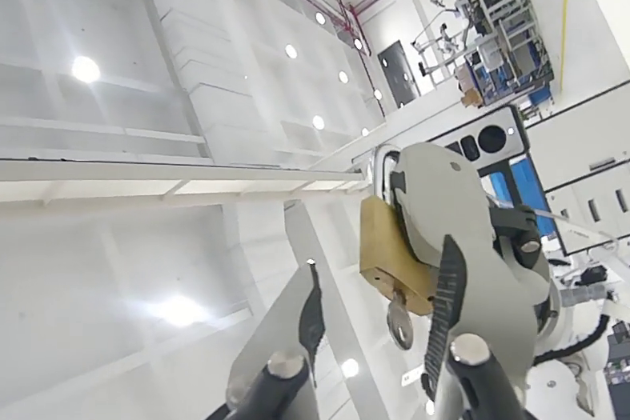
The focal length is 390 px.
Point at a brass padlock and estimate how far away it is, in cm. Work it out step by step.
Pixel: (391, 255)
Opposite edges: (364, 277), (410, 248)
Apparent span = √((410 − 364)² + (277 − 248)²) = 54 px
Actual span ≈ 2.5 cm
Distance = focal length × actual span / apparent span = 390 × 2.5 / 54 = 18.1 cm
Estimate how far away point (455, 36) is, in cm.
607.8
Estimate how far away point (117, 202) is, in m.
2.85
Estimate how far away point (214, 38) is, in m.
4.41
